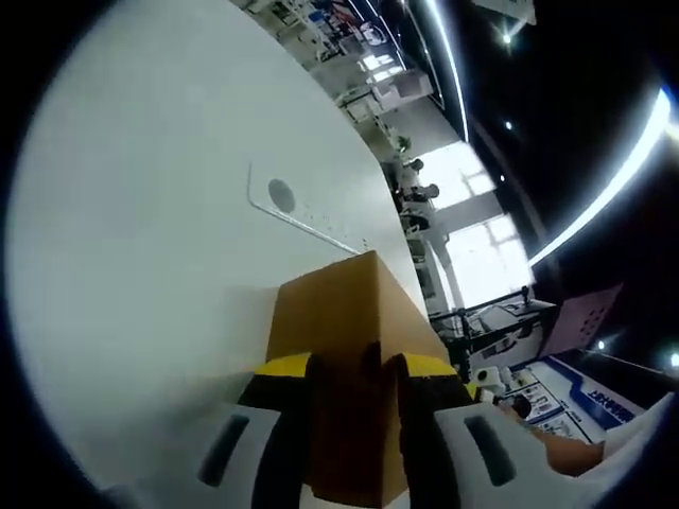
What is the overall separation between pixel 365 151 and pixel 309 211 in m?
0.626

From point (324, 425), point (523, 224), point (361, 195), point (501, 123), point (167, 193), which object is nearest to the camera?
point (324, 425)

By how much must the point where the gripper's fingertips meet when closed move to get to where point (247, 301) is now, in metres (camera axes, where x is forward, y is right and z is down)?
(0.024, -0.074, -0.019)

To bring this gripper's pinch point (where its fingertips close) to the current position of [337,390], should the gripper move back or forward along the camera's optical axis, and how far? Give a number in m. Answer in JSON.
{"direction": "back", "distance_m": 0.031}

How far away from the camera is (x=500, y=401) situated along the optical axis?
293mm

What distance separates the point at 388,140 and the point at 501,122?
255.0cm

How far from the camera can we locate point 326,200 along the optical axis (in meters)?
0.326

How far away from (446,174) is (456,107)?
6.082ft

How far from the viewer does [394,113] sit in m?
5.628

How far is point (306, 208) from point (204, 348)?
20.2 cm

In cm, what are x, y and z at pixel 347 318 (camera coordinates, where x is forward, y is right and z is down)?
(11.6, -0.3, 3.2)

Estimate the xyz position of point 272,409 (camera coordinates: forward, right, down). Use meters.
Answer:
(0.062, -0.029, 0.054)

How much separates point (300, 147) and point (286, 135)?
0.034 meters

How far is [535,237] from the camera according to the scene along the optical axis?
3.536 metres

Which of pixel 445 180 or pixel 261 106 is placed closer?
pixel 261 106

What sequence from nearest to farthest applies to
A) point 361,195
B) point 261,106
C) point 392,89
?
point 261,106 → point 361,195 → point 392,89

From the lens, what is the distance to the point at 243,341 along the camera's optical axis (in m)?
0.132

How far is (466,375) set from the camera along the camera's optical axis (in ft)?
2.172

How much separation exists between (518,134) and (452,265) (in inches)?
125.46

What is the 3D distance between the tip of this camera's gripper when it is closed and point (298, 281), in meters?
0.061

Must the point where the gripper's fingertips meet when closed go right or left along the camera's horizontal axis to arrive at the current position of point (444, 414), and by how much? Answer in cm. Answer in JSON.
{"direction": "right", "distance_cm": 3.3}

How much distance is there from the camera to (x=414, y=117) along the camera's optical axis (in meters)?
5.371

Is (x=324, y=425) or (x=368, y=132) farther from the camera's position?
(x=368, y=132)

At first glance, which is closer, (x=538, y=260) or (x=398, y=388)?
(x=398, y=388)

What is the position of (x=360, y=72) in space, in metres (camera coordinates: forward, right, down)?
(1.568, 0.069, -1.745)

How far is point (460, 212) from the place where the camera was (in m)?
4.694

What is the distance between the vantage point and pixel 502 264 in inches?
161.92
